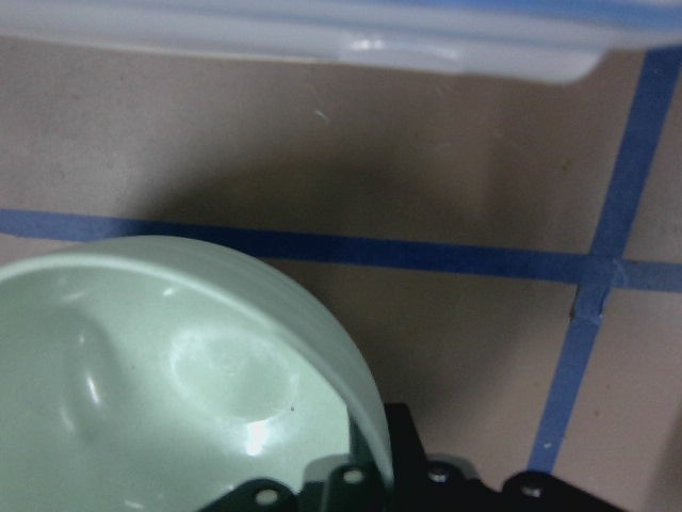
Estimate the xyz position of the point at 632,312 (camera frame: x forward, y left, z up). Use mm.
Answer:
(159, -93, -18)

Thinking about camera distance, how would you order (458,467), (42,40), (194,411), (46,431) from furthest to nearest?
(194,411) → (46,431) → (42,40) → (458,467)

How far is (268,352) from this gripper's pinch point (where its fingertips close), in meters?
0.05

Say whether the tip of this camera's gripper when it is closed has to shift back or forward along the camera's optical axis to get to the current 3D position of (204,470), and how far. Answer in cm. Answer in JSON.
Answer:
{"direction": "forward", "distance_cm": 2.4}

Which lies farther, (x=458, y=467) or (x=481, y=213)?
(x=481, y=213)

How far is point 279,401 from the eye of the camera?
6.96 inches

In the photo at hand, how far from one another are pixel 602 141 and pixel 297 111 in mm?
86

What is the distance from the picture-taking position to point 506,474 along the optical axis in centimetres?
19.5

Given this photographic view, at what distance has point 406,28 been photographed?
0.05 metres

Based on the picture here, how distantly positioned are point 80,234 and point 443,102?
12.6 cm

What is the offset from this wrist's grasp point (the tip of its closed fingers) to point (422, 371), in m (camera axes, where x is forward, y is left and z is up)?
(0.017, -0.017, 0.016)

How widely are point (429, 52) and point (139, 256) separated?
9.0cm

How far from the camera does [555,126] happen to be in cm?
13.8

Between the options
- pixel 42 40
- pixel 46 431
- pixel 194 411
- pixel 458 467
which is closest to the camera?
pixel 458 467

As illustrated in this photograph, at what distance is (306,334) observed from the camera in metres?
0.12

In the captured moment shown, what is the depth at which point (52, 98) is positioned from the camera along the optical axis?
0.488 ft

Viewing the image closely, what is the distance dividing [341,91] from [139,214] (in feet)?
0.26

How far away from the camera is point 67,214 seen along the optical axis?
0.17m

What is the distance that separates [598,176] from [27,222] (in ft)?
0.60

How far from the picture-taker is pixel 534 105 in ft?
0.45

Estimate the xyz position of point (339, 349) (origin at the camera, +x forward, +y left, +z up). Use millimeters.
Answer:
(128, 1, -24)

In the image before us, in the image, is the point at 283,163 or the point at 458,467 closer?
the point at 458,467

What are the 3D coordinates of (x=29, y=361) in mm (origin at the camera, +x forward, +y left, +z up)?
(151, 96, -32)

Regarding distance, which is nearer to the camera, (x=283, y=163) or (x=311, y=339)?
(x=311, y=339)

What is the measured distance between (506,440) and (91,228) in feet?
0.55

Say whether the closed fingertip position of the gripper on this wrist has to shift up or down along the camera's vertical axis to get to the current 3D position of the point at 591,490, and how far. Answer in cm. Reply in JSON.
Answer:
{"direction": "down", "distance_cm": 3.4}

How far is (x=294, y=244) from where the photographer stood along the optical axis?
0.529 ft
